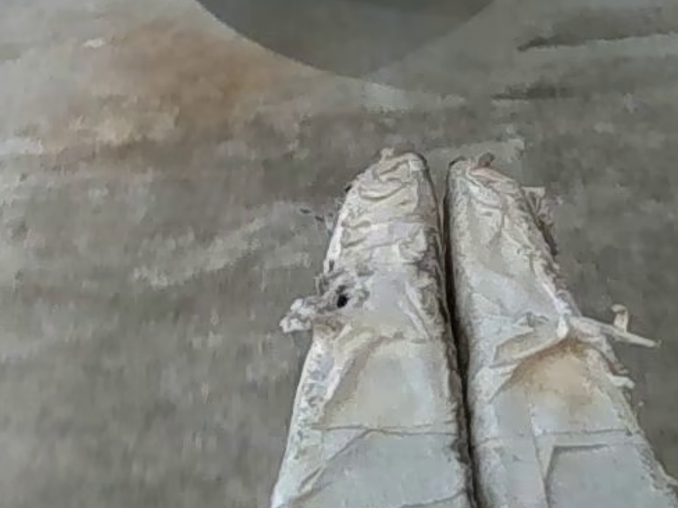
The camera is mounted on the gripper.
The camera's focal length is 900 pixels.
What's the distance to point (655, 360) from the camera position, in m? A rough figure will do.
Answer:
Roughly 0.80 m from the viewpoint.
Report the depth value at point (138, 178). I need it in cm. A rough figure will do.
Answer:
Roughly 102 cm.
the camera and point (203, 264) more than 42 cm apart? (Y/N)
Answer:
Y.
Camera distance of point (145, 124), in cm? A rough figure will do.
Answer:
It's roughly 107 cm from the lens.
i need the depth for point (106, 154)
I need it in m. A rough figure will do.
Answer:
I'd say 1.05 m.
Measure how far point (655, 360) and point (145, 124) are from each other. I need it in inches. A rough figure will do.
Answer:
It comes to 25 in.
